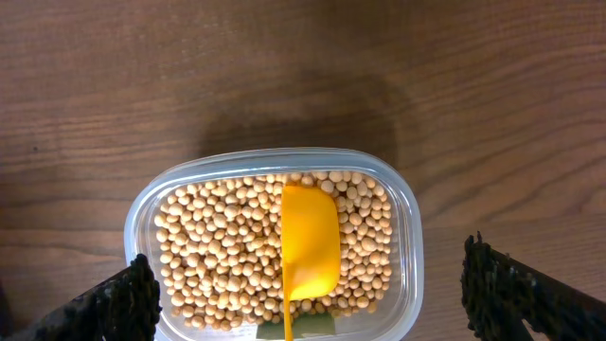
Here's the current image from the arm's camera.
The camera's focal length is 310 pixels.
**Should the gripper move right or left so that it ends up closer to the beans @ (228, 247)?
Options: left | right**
left

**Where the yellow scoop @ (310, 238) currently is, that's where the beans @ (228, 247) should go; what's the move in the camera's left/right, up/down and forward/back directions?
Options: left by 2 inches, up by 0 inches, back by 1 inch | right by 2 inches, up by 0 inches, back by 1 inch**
right by 2 inches, up by 0 inches, back by 1 inch

